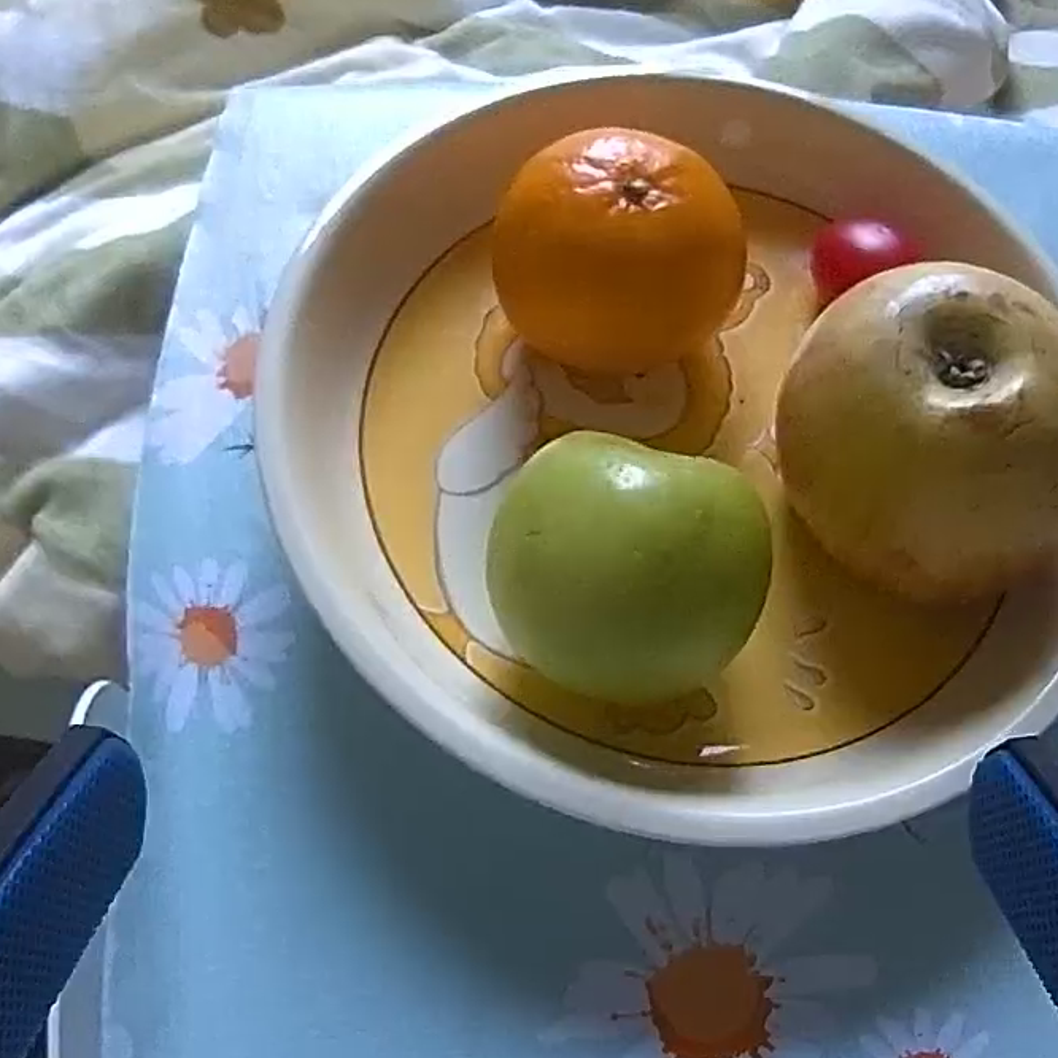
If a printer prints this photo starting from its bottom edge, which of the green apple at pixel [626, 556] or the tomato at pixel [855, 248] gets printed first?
the green apple

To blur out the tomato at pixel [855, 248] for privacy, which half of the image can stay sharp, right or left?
left

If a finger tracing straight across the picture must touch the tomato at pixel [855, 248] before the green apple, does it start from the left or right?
right

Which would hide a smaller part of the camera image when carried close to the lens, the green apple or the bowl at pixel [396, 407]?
the green apple

